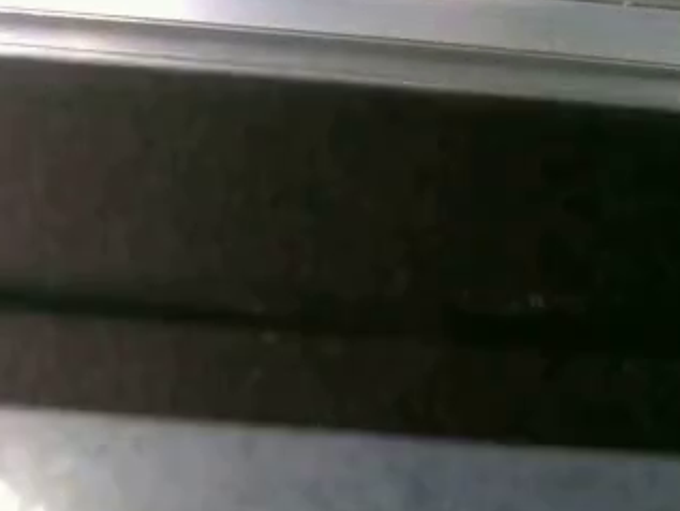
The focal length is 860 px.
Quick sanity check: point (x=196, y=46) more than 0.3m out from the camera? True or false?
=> false
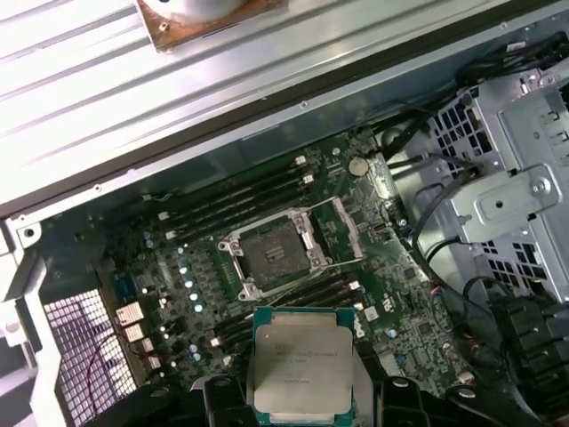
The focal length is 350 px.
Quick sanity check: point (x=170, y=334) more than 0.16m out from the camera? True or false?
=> true
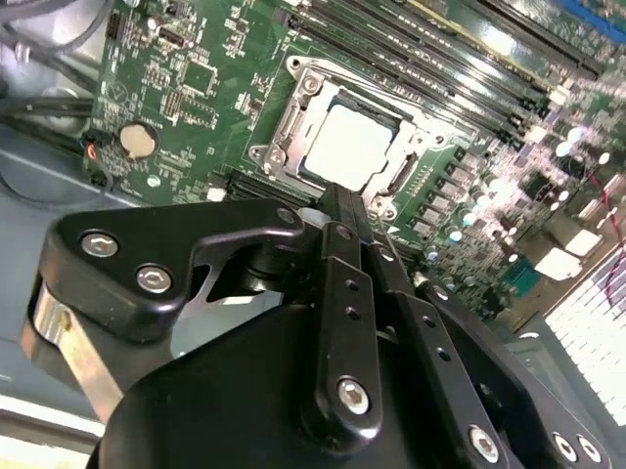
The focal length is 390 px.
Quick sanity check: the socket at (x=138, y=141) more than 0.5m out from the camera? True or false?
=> false
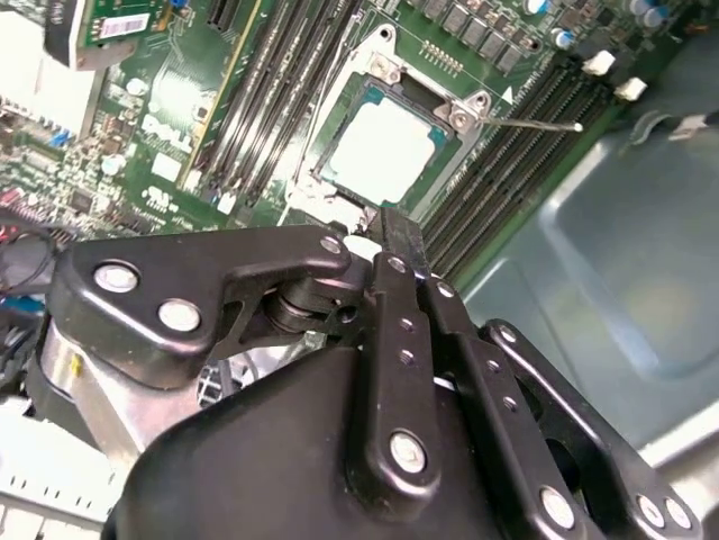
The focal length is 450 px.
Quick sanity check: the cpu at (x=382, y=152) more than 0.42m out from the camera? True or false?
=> false
